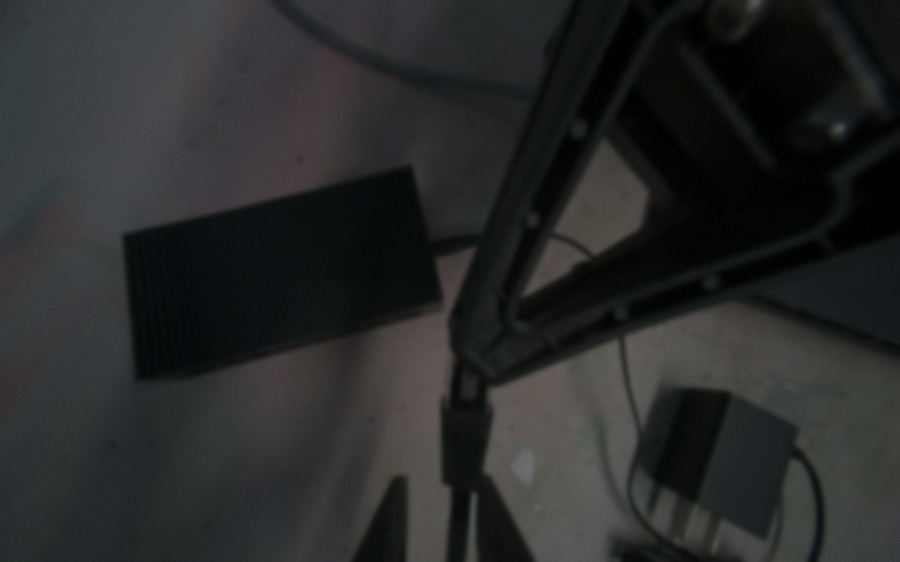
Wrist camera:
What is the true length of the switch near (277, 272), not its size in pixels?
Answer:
approx. 13.7 centimeters
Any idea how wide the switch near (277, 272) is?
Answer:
approx. 6.8 centimeters
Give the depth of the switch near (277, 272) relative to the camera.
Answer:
approx. 14.6 centimeters
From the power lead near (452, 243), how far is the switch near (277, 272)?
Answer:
approx. 8.5 centimeters
